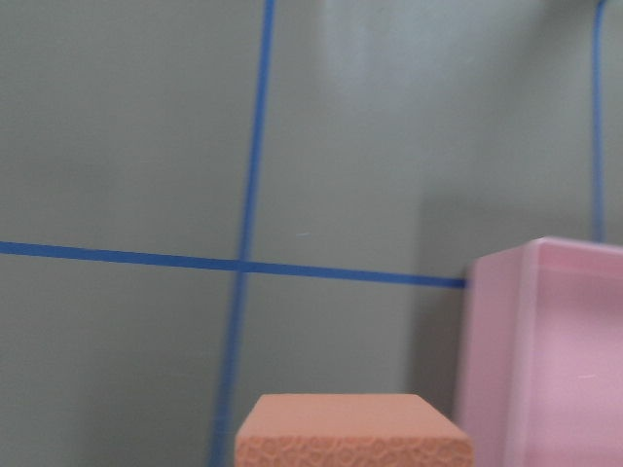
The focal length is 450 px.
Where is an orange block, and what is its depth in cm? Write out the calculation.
Position in the image: (290, 430)
Opposite edges: (239, 430), (459, 430)
Size in pixels = 459 − 239 = 220 px
Real size ≈ 6.0 cm
Distance = focal length × real size ÷ size in pixels = 450 × 6.0 ÷ 220 = 12.3 cm
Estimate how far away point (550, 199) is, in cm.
50.1
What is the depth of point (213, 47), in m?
0.437
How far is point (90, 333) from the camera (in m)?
0.389
